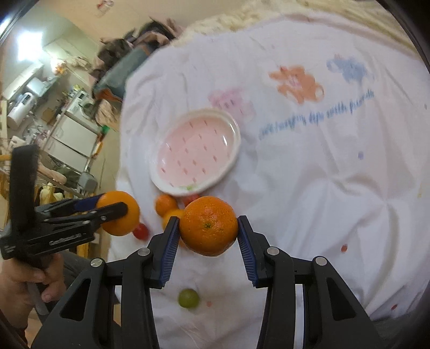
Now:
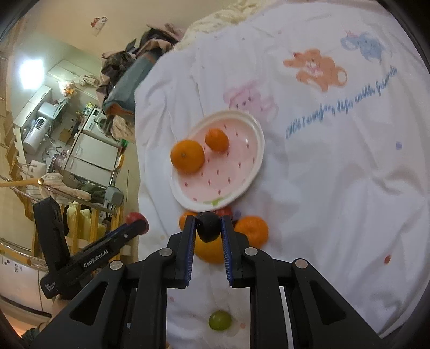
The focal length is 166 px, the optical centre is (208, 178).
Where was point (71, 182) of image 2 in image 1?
[47, 163]
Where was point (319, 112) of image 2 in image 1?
[291, 120]
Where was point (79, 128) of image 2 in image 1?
[62, 110]
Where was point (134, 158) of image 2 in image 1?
[114, 145]
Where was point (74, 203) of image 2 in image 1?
[49, 184]
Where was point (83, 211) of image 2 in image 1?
[57, 195]
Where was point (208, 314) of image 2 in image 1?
[177, 292]
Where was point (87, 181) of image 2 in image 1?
[63, 165]
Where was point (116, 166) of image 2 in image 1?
[93, 153]
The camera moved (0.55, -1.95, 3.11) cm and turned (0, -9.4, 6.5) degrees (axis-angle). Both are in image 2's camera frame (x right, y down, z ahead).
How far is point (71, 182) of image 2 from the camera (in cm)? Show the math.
Same point in image 1: (47, 163)
Lens distortion: too large to triangulate
Depth by eye ≈ 178.4 cm
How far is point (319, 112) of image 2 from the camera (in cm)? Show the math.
Same point in image 1: (291, 120)
Lens distortion: too large to triangulate
Depth by eye ≈ 18.3 cm
